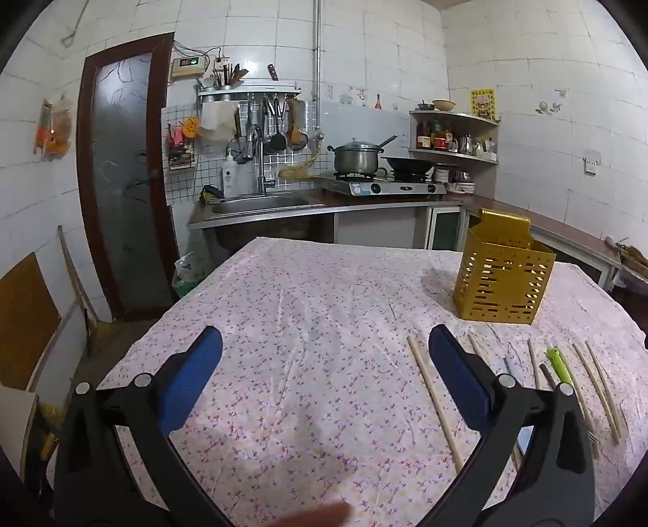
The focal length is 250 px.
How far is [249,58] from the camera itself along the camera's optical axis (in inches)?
43.60

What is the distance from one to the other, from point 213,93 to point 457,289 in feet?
4.641

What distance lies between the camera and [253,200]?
121.4 centimetres

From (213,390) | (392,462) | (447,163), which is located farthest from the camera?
(447,163)

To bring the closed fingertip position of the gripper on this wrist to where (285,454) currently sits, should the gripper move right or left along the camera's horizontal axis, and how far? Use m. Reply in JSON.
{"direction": "left", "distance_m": 0.033}

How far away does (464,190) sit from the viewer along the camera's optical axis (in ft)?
5.781

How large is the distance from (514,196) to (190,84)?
2360 mm

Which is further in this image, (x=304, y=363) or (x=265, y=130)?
(x=265, y=130)

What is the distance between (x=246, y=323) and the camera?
1.114ft

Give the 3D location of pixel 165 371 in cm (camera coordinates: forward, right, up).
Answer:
(7.0, -5.6, -4.0)

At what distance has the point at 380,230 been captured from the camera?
50.81 inches

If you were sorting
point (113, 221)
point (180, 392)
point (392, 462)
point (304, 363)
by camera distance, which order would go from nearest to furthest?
point (180, 392), point (392, 462), point (304, 363), point (113, 221)

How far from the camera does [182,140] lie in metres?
1.135

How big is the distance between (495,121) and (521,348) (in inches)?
80.28

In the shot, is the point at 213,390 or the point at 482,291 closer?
the point at 213,390

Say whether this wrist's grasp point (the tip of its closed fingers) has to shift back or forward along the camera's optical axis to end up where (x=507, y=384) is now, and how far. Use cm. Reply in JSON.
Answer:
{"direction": "back", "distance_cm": 7.3}

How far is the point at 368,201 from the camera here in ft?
3.823

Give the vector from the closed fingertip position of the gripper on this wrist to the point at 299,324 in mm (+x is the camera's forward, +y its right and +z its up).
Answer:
(211, -33, -57)

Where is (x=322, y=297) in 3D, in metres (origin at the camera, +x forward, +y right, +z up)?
(0.405, -0.002, -0.063)

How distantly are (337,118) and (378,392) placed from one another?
1652mm

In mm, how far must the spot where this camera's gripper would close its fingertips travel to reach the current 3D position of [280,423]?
144

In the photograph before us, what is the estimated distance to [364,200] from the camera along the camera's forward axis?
1.193 m

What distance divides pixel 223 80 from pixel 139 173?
72.8 cm

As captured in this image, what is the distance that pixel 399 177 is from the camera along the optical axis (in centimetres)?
146.7

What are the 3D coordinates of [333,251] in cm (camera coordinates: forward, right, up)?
(59.3, 2.3, 1.9)

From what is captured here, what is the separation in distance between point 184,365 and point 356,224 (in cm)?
116.1

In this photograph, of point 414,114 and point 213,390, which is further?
point 414,114
